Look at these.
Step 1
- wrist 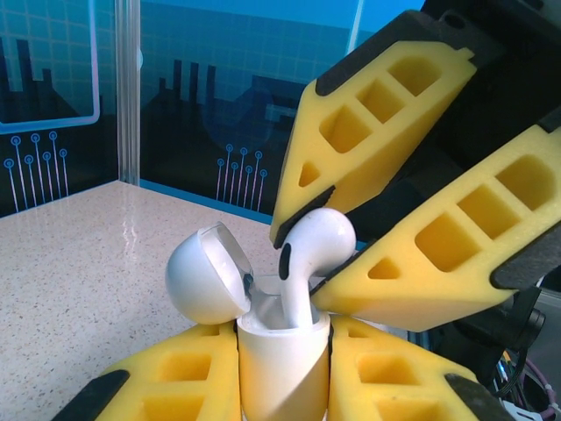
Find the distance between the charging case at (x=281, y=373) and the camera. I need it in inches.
2.7 in
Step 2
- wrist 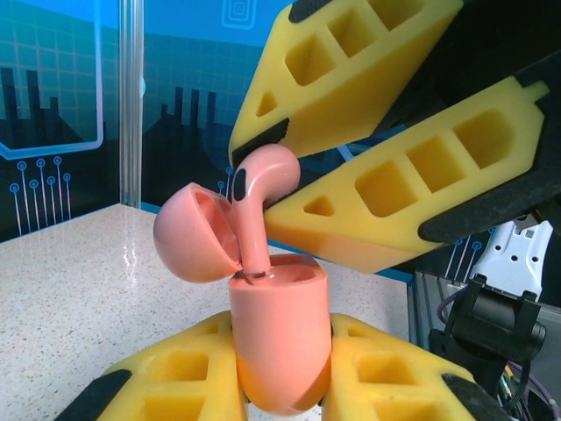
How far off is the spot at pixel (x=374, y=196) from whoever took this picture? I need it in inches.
3.1 in
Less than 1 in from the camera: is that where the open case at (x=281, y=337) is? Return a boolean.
False
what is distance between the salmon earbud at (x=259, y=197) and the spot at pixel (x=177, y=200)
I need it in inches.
0.7 in
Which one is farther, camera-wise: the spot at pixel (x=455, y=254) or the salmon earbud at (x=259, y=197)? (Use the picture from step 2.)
The spot at pixel (x=455, y=254)
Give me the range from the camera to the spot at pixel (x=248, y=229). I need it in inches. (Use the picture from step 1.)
27.7 in
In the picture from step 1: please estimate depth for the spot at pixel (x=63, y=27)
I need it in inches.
25.4 in
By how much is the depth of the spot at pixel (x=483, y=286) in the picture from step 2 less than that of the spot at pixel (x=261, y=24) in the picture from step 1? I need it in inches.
12.2 in
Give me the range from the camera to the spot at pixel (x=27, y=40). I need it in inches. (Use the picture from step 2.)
23.4 in
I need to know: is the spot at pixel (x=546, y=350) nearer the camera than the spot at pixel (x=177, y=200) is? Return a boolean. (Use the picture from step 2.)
False
